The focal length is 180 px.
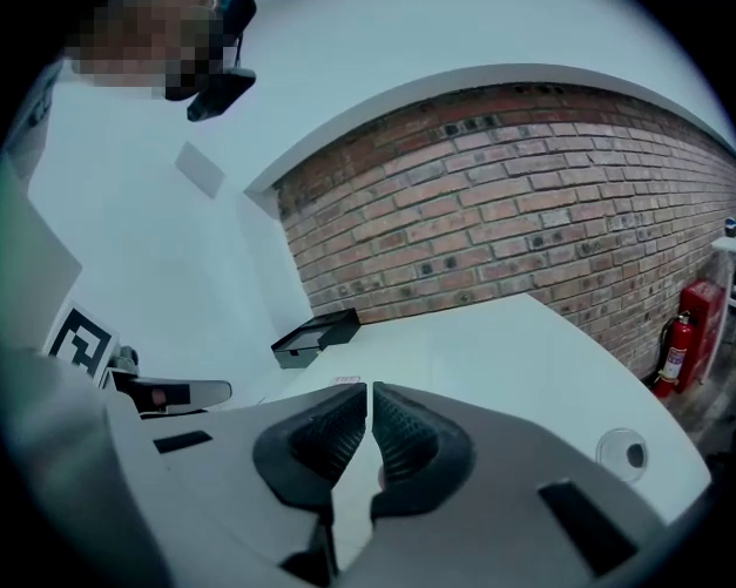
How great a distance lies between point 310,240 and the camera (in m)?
0.805

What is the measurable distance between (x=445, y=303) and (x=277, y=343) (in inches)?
26.21

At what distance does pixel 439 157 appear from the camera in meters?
0.543

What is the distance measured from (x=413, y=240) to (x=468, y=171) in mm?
334

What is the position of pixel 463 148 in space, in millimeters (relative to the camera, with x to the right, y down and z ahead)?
(353, -542, 505)

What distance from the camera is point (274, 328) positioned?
708mm

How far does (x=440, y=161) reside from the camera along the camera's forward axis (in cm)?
54.5

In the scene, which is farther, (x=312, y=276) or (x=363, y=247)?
(x=312, y=276)

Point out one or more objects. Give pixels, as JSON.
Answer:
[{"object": "red fire extinguisher", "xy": [673, 339]}]

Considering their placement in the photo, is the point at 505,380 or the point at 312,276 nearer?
the point at 505,380

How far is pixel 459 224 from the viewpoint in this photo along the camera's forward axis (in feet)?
1.911

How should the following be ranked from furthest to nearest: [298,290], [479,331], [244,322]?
[298,290], [244,322], [479,331]

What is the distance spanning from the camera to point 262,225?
75.2 centimetres

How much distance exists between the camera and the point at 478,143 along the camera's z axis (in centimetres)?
48.0

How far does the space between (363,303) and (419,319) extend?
25.6 centimetres

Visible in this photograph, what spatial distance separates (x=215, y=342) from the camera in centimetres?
61.0

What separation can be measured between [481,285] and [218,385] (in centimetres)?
75.9

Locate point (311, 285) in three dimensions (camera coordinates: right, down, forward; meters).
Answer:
(-0.283, -0.041, 0.865)
